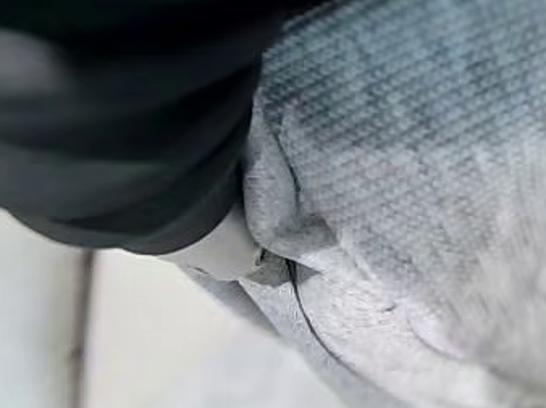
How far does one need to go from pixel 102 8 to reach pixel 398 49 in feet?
0.16

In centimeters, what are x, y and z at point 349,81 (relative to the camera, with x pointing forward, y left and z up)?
(8.7, -1.3, 2.1)

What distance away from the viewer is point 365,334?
126 mm

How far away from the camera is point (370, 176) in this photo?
0.317 feet

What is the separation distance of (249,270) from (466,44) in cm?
6.4

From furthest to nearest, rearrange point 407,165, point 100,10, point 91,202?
point 407,165 → point 91,202 → point 100,10

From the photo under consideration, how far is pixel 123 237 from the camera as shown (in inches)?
3.41

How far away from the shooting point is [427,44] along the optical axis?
3.21 inches

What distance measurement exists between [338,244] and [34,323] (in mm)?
529

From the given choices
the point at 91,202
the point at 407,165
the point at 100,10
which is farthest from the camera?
the point at 407,165

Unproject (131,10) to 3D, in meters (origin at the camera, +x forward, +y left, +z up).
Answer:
(0.053, 0.014, 0.020)

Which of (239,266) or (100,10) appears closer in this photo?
(100,10)

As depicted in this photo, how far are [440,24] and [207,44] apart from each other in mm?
41

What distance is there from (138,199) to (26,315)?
538 mm

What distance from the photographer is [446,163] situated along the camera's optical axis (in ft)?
0.31

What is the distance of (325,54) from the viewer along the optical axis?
8.4cm

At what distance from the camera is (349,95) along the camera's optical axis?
8.8cm

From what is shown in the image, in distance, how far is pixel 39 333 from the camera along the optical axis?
1.827 feet

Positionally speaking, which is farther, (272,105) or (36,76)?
(272,105)

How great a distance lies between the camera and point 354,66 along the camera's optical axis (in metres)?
0.09

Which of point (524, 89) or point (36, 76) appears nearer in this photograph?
point (36, 76)

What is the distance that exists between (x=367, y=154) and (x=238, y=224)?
0.03 metres

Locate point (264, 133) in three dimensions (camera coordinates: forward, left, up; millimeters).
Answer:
(92, 2, 13)
